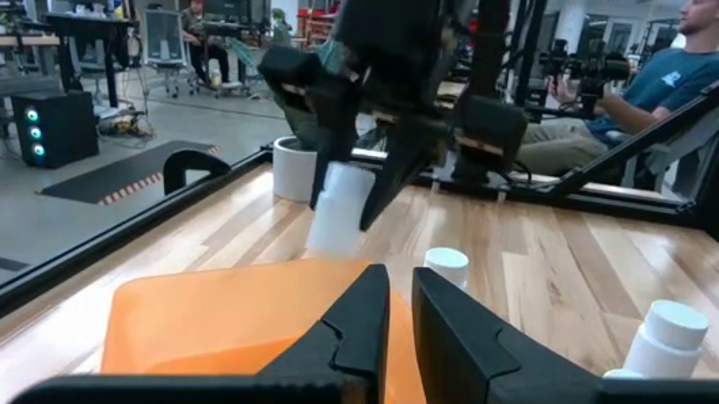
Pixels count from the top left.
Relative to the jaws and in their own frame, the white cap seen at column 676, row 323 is 20 cm right, 12 cm down and 16 cm forward.
